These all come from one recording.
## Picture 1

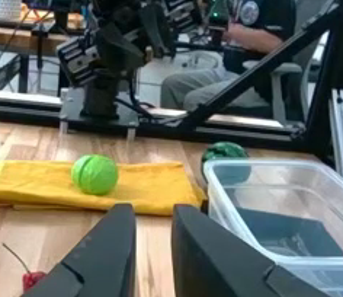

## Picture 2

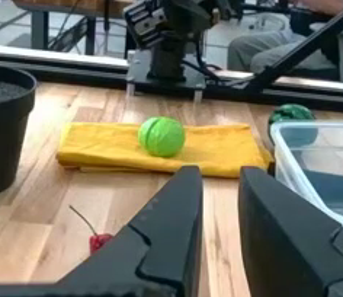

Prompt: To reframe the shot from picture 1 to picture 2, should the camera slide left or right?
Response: Left.

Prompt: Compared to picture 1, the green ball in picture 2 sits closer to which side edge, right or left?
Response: Right.

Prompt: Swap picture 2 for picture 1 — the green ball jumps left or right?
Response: Left.

